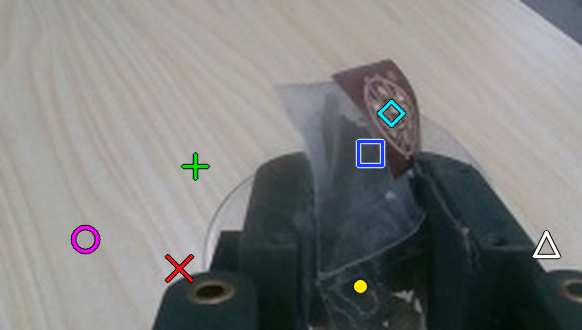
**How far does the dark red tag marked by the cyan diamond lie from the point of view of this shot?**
~10.3 cm

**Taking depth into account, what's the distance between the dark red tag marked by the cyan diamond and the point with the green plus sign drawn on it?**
~19.1 cm

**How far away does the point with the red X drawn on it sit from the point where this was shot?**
~24.2 cm

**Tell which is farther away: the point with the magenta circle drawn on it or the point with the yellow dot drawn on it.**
the point with the magenta circle drawn on it

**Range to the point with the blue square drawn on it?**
~9.5 cm

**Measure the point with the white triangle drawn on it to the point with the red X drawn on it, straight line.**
~17.2 cm

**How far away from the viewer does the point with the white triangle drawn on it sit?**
~27.0 cm

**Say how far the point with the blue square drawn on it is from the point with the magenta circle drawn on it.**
~18.5 cm

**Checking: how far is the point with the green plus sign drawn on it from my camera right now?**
~28.2 cm

